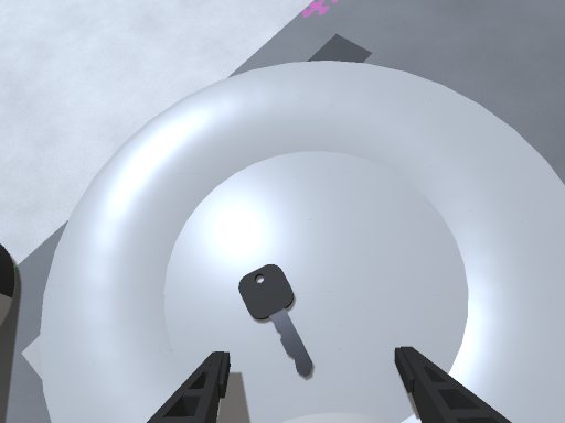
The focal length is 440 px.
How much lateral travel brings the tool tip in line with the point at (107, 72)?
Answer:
left 4.5 inches
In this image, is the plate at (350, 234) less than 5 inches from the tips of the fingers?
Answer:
yes
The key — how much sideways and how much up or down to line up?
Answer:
left 0.6 inches, up 0.4 inches
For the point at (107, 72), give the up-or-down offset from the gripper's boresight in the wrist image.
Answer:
up 4.2 inches
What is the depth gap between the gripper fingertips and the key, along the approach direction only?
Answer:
0.7 inches
